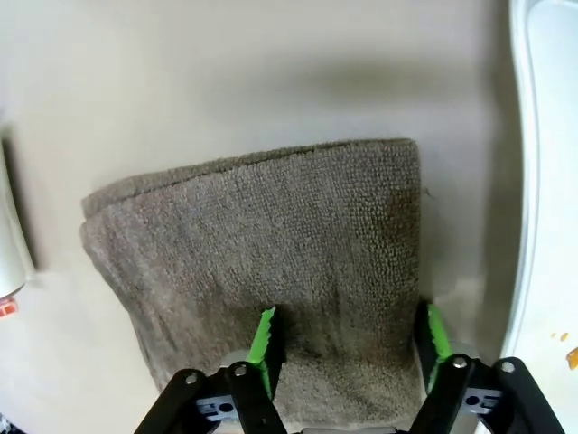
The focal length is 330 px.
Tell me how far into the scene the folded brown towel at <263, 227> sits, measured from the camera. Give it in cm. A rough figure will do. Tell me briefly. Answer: 13 cm.
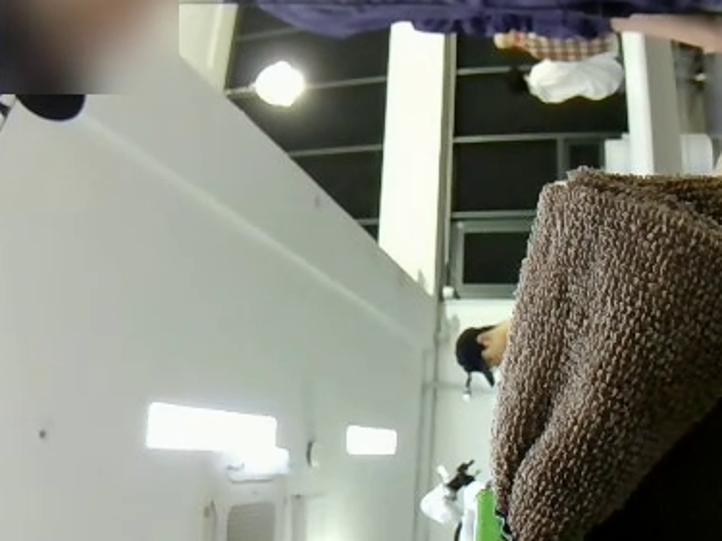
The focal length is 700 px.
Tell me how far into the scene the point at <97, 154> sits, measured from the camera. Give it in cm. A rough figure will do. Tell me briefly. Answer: 231 cm.
